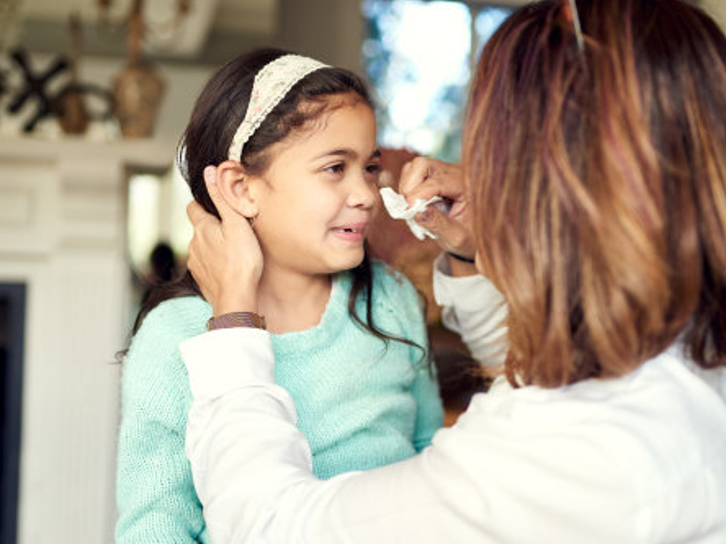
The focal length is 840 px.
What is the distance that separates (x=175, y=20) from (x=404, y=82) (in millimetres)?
941

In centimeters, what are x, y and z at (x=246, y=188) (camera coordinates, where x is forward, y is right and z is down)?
(113, -16, -11)

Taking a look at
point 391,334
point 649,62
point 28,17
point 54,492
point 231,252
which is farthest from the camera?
point 28,17

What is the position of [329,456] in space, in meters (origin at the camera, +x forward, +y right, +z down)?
(1.11, -0.04, 0.24)

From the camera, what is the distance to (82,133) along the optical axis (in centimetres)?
239

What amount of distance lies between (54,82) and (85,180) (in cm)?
65

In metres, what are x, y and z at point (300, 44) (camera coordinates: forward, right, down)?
(2.94, -0.22, -0.80)

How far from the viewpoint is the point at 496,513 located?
64cm

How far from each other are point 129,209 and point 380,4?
1.28m

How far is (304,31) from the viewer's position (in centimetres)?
293

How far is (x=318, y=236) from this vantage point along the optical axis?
111cm

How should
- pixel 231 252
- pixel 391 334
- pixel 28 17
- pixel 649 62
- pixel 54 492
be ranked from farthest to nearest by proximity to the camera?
1. pixel 28 17
2. pixel 54 492
3. pixel 391 334
4. pixel 231 252
5. pixel 649 62

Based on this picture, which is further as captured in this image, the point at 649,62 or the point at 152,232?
the point at 152,232

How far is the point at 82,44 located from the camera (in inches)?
104

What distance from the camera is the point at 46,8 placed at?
2573mm

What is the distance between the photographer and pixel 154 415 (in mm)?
1043

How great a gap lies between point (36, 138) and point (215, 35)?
0.72m

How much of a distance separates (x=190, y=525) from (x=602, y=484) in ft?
1.92

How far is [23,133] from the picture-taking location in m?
2.36

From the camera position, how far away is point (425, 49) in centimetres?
318

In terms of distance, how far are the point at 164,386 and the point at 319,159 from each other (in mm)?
353

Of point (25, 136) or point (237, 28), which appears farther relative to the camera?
point (237, 28)

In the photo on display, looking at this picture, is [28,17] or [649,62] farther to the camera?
[28,17]
